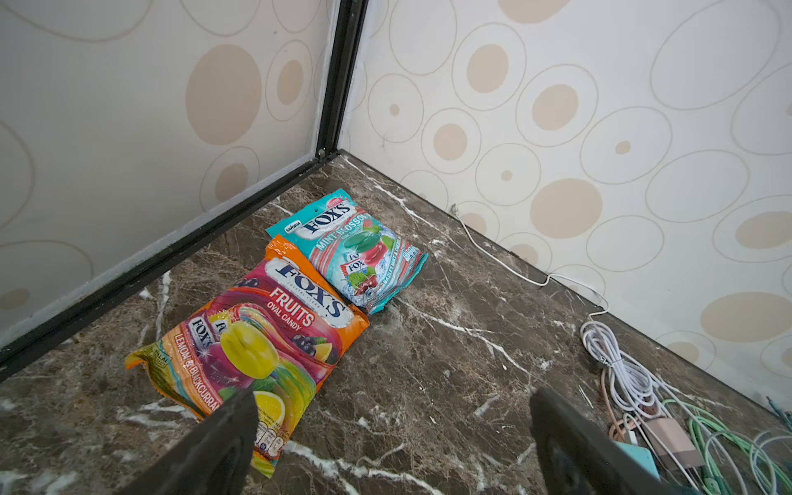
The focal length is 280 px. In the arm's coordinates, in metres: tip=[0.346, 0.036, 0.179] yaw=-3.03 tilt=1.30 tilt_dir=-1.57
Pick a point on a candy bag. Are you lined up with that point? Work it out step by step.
Candy bag: pixel (256, 343)
Going straight down, the gripper lands at: (304, 491)
Offset right in the image ≈ -0.061 m
Offset up in the image ≈ 0.082 m
Image right, in the arm's axes = (cos(yaw), sin(yaw)) = (cos(-3.03), sin(-3.03)) = (-0.994, -0.111)
Image up, in the arm's axes = (-sin(yaw), cos(yaw)) = (0.111, -0.994)
Move = offset right · image right + offset up · image up = -0.061 · (-0.994, -0.111) + 0.082 · (0.111, -0.994) = (0.070, -0.075) m
Goal = tip + move = (0.346, 0.036) + (0.070, -0.075) = (0.416, -0.039) m
Length of the move = √(0.070² + (-0.075)²) = 0.103 m
Lined up (within 0.02 m)? 0.103 ≥ 0.02, so no
